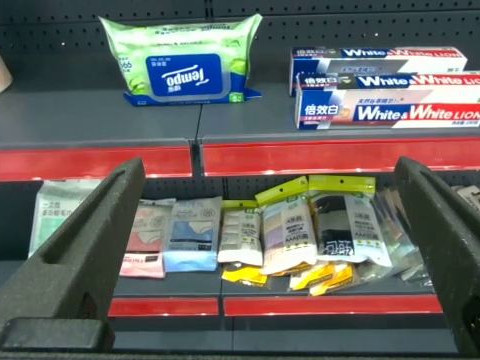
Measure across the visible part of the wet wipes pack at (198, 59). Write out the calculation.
True size ≈ 16.3 cm
Opposite edges: (118, 62), (248, 58)
Apparent size = √((248 - 118)² + (62 - 58)²) = 130 px
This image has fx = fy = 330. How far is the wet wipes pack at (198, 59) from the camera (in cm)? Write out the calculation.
Distance = focal length × true size / apparent size = 330 × 16.3 / 130 = 41.4 cm
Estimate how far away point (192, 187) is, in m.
0.828
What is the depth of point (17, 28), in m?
0.576
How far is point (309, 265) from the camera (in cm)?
66.2
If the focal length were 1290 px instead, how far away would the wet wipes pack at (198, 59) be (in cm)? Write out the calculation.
Distance = focal length × true size / apparent size = 1290 × 16.3 / 130 = 161.7 cm
